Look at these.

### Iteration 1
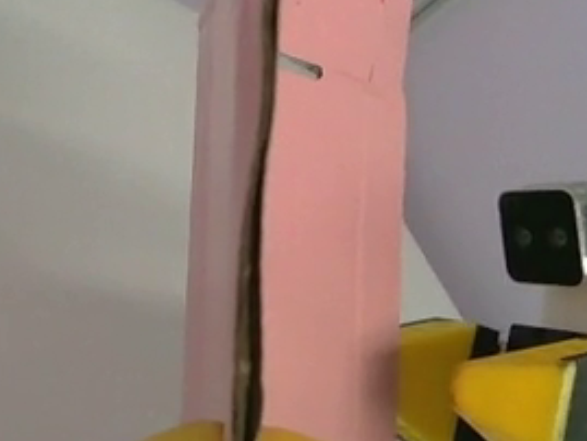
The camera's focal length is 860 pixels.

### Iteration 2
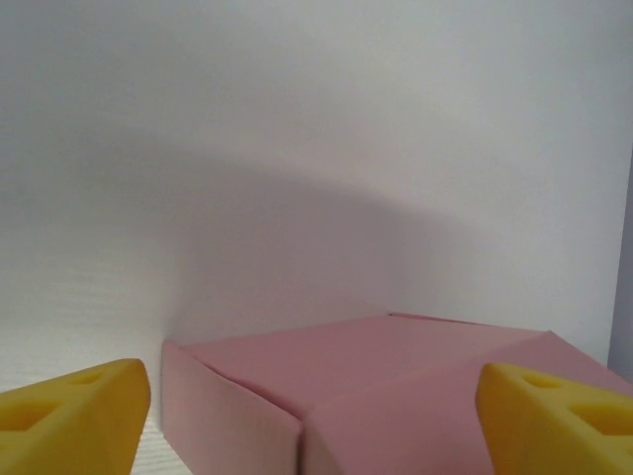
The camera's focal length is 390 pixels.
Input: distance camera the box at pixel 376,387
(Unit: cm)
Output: 11.8 cm
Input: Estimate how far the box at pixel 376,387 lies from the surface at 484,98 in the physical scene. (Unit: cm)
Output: 28.5 cm
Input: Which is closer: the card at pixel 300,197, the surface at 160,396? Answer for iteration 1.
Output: the card at pixel 300,197
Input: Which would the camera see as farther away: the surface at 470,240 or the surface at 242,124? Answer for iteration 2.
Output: the surface at 470,240
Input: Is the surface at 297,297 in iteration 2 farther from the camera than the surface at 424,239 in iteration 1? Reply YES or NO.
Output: NO
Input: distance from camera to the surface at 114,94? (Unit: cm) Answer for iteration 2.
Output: 15.1 cm
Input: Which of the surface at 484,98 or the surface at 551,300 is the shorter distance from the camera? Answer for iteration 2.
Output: the surface at 484,98
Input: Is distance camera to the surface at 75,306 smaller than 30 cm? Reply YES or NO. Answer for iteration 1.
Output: NO
